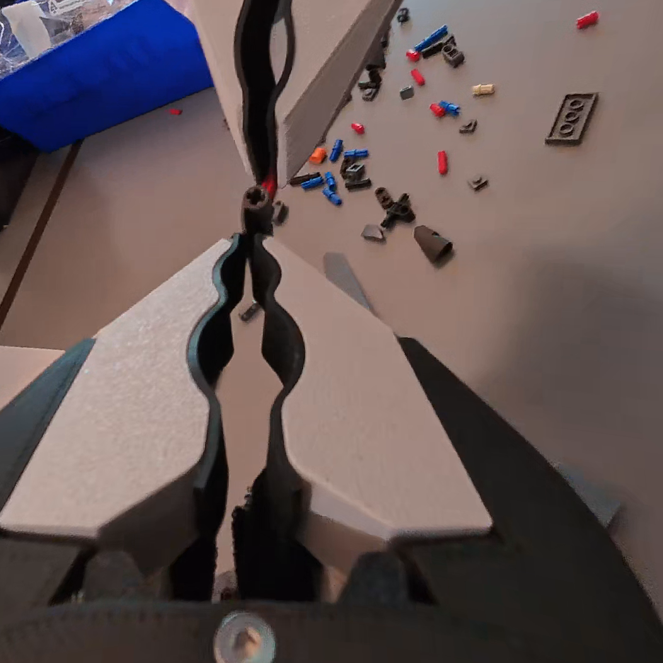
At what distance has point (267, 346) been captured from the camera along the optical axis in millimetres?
108

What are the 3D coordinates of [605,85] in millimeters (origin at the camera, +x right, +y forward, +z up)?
(141, 289, 132)

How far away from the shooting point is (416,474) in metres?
0.074

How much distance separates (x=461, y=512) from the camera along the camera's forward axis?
2.79 inches

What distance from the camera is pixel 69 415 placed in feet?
0.243

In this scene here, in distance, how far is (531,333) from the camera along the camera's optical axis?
0.253 m

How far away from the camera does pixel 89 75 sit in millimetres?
429

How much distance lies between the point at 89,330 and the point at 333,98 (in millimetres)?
329

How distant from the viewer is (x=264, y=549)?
0.869 feet

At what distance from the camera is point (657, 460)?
21.8 centimetres

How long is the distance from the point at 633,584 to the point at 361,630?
34 millimetres

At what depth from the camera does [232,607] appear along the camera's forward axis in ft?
0.176

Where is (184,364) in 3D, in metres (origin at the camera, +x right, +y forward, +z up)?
(-0.026, 0.086, -0.006)

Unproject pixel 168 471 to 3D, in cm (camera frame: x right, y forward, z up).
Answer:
(-2.3, 6.9, -1.9)
